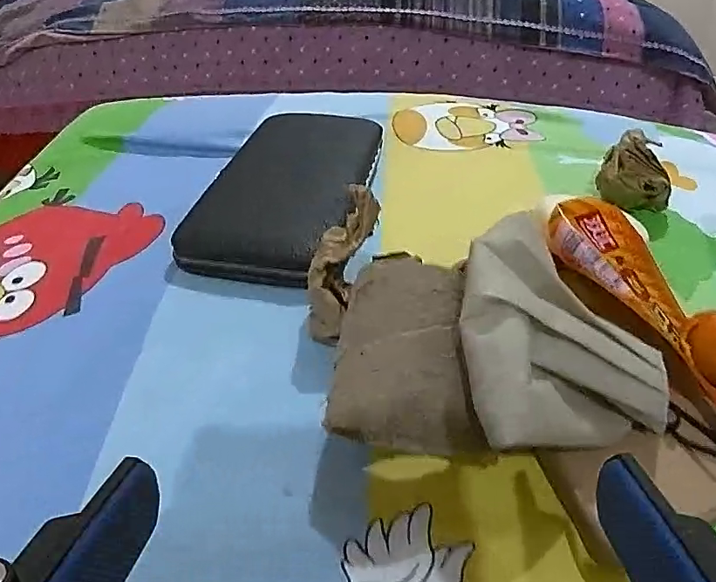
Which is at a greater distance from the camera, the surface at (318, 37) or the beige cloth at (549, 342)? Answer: The surface at (318, 37)
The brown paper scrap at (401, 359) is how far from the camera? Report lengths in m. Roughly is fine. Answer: Approximately 0.15 meters
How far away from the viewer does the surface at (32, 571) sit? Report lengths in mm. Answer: Approximately 66 millimeters
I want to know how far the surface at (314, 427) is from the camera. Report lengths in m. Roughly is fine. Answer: Approximately 0.18 meters
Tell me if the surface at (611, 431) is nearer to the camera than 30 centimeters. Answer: Yes
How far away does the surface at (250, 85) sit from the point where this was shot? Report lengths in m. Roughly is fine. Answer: Approximately 1.05 meters
